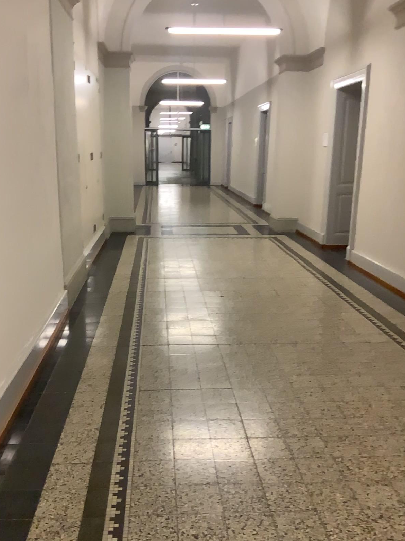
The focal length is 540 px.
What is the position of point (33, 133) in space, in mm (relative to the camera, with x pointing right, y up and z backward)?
(-1171, 946, -3722)

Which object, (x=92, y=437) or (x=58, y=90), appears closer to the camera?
(x=92, y=437)

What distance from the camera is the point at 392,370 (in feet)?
12.4

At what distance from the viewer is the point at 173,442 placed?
2827 millimetres

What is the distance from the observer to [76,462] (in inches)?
103

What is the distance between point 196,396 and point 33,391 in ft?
3.38

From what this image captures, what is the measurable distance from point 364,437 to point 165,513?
48.0 inches

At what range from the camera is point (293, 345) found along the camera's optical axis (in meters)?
4.23

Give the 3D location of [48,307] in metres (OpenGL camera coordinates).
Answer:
(-1.24, -0.30, -4.32)

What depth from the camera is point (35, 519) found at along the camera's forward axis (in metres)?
2.21

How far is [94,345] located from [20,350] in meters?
0.87

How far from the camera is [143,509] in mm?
2294

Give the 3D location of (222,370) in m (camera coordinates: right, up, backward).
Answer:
(0.14, -0.70, -3.75)

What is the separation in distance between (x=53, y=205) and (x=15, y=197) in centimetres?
126

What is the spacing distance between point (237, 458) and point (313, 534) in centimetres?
60

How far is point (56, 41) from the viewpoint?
4.57m

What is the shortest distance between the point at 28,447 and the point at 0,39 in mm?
2175

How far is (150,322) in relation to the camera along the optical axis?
4.69 meters

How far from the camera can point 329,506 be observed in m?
2.35
